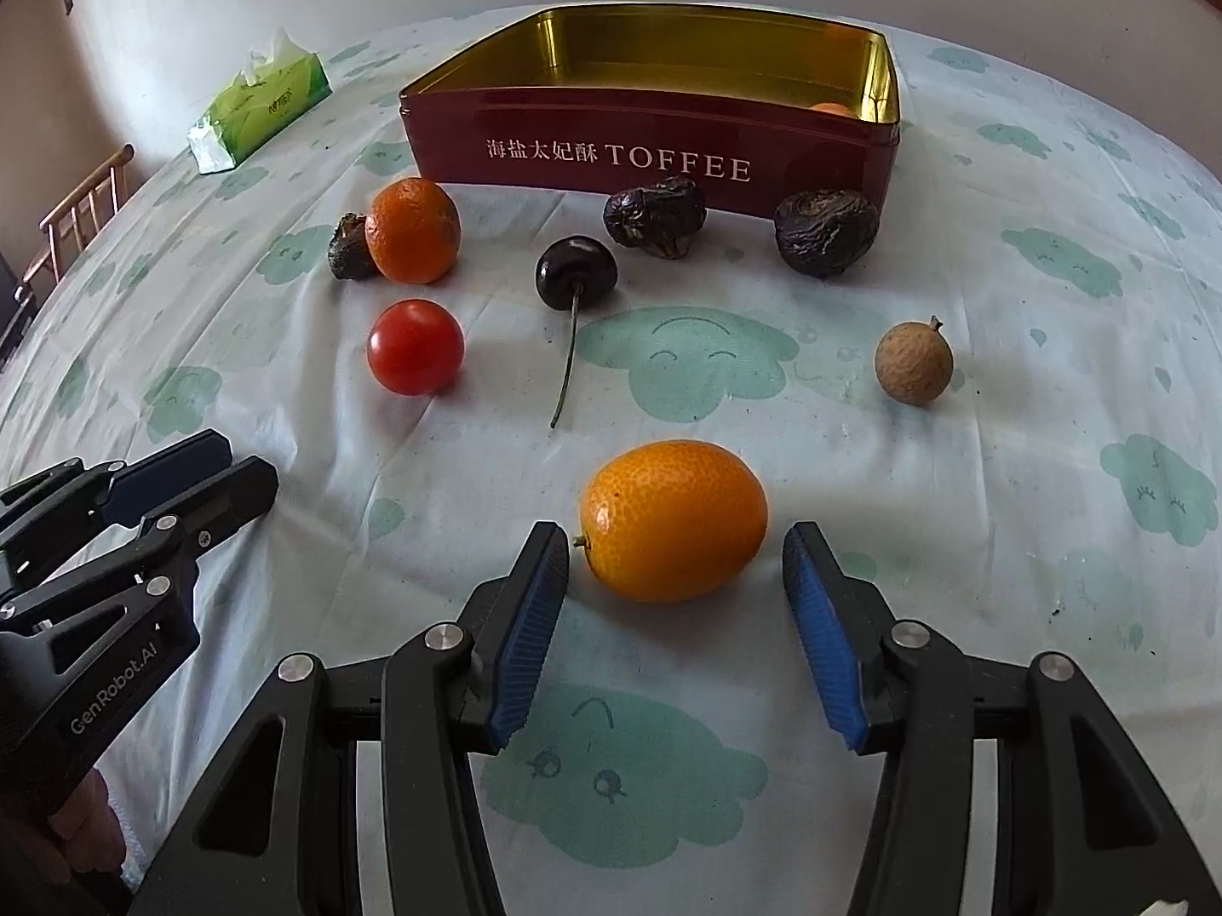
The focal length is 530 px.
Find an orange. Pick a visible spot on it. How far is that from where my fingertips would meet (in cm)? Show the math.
Where the fingertips would meet: at (679, 546), depth ≈ 12.9 cm
Orange: at (674, 516), depth ≈ 10.2 cm
Forward = object depth - fingertip depth = 10.2 - 12.9 = -2.7 cm
Right of the fingertips ≈ -0.1 cm
Down from the fingertips ≈ -1.4 cm
Total distance = sqrt(forward^2 + right^2 + down^2) = sqrt((-2.7)^2 + (-0.1)^2 + (-1.4)^2) = 3.0 cm
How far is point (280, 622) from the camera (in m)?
0.110
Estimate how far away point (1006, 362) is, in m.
0.160
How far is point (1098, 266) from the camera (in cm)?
19.5
